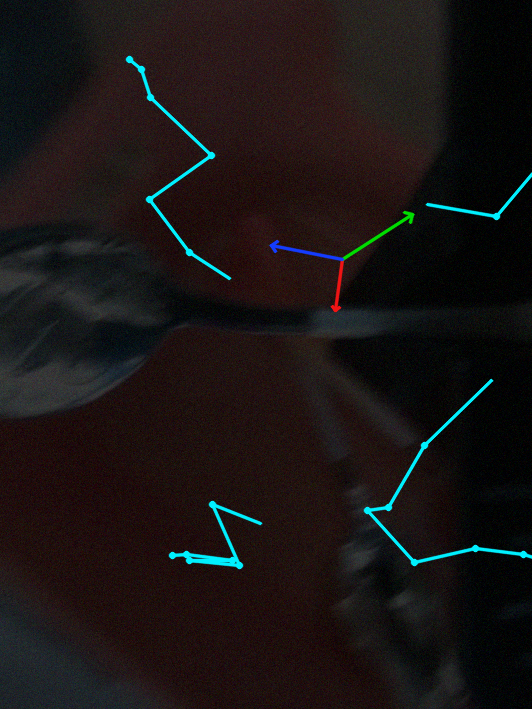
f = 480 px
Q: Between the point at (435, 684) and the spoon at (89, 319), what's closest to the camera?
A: The spoon at (89, 319), I think.
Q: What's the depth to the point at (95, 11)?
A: I'd say 0.212 m.
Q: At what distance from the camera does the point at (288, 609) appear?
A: Somewhere near 0.145 m.
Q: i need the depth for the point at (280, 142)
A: 0.156 m, roughly.
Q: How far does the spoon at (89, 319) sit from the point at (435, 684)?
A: Roughly 0.134 m.
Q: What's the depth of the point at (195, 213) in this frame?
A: Roughly 0.164 m.
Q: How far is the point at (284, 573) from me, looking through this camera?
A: Roughly 0.156 m.
